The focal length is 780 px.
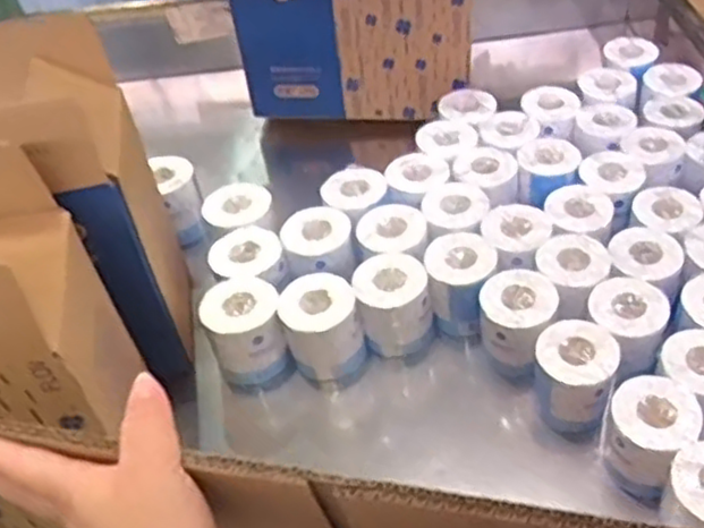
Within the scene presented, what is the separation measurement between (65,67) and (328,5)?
1.662 ft

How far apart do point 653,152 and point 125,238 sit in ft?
2.682

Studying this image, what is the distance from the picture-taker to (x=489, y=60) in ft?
6.113

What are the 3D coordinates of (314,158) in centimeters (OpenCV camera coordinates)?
(-6.9, -20.7, 155.0)

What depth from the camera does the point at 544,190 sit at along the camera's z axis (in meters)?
1.219

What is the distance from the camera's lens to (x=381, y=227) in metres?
1.128

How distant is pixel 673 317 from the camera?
0.955m

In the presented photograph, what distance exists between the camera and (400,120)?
1493 mm

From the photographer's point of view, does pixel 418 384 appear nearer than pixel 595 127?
Yes

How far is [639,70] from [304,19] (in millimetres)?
622

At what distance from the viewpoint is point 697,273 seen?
1.019 m

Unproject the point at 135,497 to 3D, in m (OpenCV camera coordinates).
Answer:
(-0.096, 0.106, 0.366)

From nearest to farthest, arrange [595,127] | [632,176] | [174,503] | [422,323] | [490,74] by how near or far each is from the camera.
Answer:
1. [174,503]
2. [422,323]
3. [632,176]
4. [595,127]
5. [490,74]

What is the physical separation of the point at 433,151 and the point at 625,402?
55.3 cm

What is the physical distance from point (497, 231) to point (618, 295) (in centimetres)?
19.6

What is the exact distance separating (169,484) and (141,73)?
4.993 ft

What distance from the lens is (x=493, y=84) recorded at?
6.244 ft

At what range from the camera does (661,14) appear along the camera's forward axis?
1605 millimetres

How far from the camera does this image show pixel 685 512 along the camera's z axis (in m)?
0.767

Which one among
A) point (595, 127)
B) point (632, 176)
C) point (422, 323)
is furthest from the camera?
point (595, 127)

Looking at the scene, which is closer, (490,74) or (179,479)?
(179,479)

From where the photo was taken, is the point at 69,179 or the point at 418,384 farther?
the point at 418,384

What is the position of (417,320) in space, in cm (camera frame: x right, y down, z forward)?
(9.0, 7.6, 104.9)
